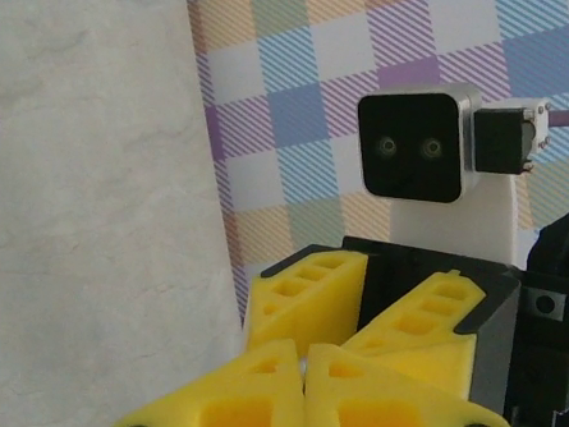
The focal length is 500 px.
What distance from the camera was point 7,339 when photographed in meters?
0.384

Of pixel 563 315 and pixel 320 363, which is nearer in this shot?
pixel 320 363

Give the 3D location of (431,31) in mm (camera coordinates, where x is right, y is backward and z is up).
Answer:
(211, -698, 262)

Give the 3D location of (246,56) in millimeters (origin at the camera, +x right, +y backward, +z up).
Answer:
(-61, -789, 250)

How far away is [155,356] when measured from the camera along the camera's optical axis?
552 millimetres

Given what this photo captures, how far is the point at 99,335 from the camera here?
47.5 cm

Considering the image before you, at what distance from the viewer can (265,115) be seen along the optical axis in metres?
0.791

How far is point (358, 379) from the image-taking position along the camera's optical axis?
3.04 inches

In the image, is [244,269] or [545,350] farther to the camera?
[244,269]

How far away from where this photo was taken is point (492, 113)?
16.5cm

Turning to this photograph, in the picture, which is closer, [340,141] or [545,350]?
[545,350]

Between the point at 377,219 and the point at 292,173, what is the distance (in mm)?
151

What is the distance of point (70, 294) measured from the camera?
45.0 cm

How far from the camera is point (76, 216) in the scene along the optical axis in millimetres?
466

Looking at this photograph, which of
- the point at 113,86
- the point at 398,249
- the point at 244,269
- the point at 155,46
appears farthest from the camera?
the point at 244,269

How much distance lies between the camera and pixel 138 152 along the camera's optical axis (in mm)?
569

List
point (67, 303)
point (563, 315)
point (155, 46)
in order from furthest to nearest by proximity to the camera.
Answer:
point (155, 46) > point (67, 303) > point (563, 315)

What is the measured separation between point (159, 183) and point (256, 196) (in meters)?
0.234

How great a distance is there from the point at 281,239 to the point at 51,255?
0.418 metres

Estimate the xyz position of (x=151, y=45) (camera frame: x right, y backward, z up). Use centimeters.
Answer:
(-16.8, -62.4, 21.2)

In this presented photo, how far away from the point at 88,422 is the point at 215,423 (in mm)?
436

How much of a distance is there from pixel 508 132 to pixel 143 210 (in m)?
0.465

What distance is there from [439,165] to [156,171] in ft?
1.555
